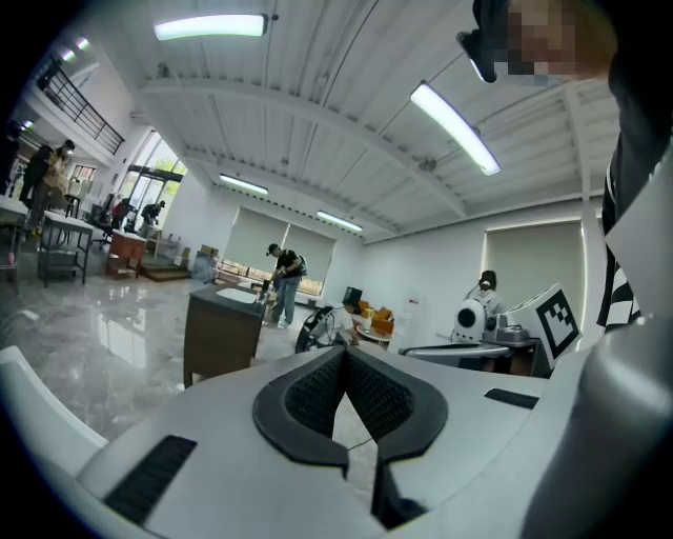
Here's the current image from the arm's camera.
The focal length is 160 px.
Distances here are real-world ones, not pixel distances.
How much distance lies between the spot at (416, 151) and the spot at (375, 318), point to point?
The real-world distance between the spot at (416, 151) and the spot at (375, 318) is approximately 3.22 meters.
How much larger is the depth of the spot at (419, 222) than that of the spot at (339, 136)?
Relative to the spot at (339, 136), the spot at (419, 222) is further back by 1.57 meters.
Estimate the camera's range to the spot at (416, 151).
The spot at (416, 151) lies at roughly 1.62 meters from the camera.
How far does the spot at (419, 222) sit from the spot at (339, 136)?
Going straight from the spot at (339, 136) to the spot at (419, 222) covers 2.48 meters.
